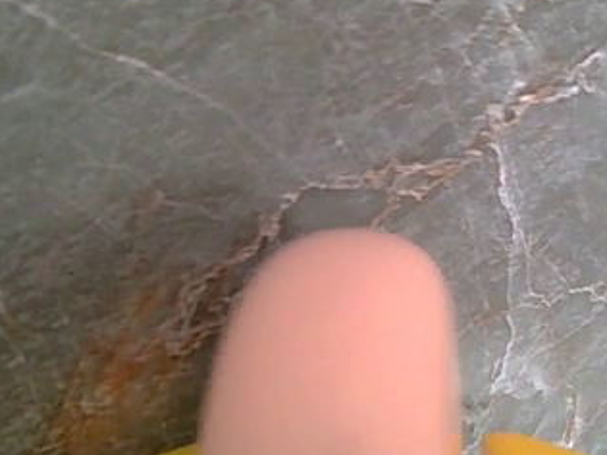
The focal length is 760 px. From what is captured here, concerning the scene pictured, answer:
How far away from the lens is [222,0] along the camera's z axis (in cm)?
8.2

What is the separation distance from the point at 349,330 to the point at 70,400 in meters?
0.036

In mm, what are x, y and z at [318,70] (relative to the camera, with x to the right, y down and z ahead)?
(2, -19, 90)

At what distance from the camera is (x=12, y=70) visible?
7.2 cm

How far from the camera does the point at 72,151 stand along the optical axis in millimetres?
77

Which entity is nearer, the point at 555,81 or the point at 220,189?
the point at 220,189

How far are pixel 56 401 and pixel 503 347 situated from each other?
0.068 metres

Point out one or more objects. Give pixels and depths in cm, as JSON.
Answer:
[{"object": "pale pink round charging case", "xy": [328, 398], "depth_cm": 5.8}]

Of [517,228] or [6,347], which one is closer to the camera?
[6,347]

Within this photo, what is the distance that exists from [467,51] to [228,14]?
0.120 ft

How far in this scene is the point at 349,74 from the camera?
93mm

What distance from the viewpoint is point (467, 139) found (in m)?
0.106

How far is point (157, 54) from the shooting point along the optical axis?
0.261 ft

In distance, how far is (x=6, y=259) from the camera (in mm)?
76

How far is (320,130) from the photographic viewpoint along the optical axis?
0.092m

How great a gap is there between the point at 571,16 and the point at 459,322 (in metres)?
0.050

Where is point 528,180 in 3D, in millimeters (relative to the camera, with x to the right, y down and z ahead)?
(35, -7, 115)
